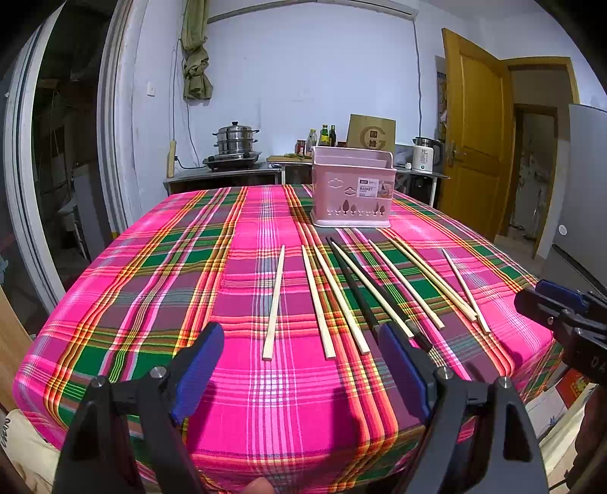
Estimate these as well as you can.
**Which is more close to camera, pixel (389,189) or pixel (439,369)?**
Pixel (439,369) is closer.

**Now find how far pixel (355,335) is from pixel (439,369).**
Straight line: 4.8 inches.

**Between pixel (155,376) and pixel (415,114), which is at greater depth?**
I think pixel (415,114).

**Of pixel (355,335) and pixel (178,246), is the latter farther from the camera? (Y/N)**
Y

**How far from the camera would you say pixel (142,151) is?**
Its depth is about 37.0 inches.

